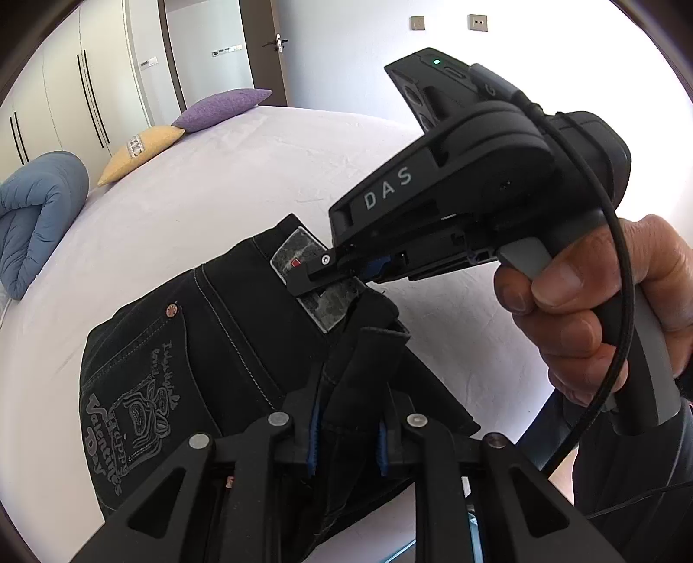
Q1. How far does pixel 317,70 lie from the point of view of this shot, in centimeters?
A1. about 146.7 cm

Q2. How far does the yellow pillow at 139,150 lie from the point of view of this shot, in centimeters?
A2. about 71.6 cm

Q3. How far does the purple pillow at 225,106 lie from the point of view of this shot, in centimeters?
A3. about 80.9 cm

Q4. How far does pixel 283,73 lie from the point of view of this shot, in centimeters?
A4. about 168.5 cm

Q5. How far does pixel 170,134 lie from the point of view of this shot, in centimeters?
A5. about 77.6 cm

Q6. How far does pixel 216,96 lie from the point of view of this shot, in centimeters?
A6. about 79.8 cm

